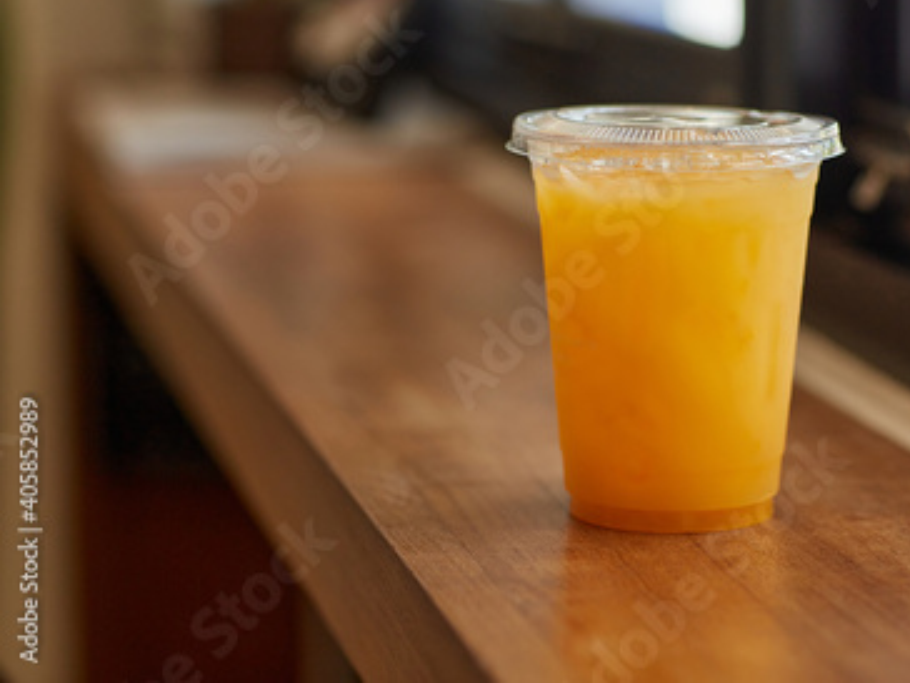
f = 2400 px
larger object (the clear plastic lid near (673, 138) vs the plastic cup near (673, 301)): plastic cup
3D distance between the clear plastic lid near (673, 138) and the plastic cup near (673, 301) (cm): 4.8
